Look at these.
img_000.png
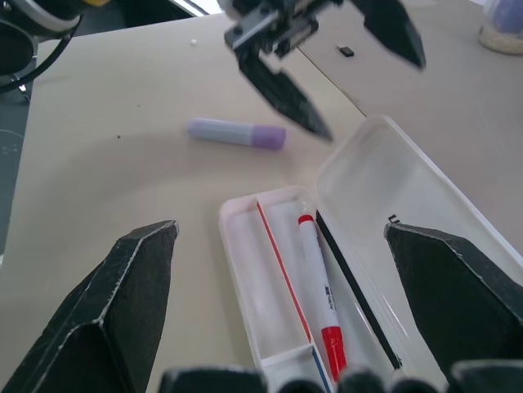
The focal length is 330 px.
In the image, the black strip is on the right.
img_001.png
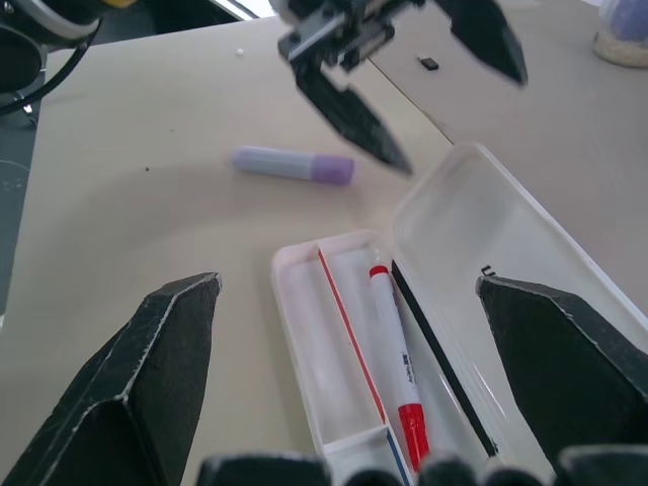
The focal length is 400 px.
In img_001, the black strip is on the right.
